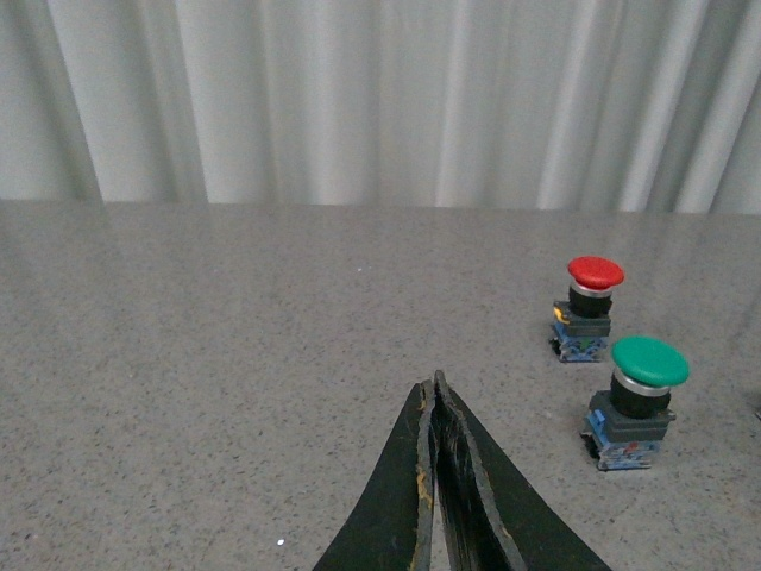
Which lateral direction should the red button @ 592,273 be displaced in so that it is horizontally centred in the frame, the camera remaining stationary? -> left
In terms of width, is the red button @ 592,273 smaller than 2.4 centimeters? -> no
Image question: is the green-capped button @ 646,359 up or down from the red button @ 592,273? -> down
